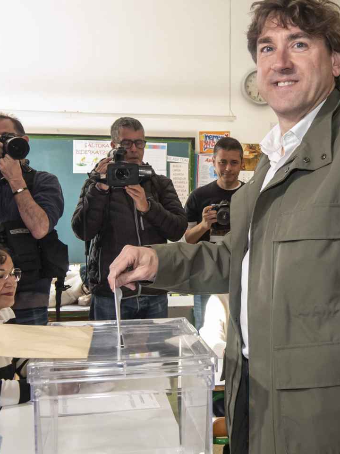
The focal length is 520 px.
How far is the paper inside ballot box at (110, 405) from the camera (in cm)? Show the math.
Edge pixels: (58, 407), (158, 399)
Actual size ≈ 18.5 cm
Apparent size = √((158 - 58)² + (407 - 399)²) = 100 px
Distance = focal length × actual size / apparent size = 520 × 18.5 / 100 = 96.2 cm
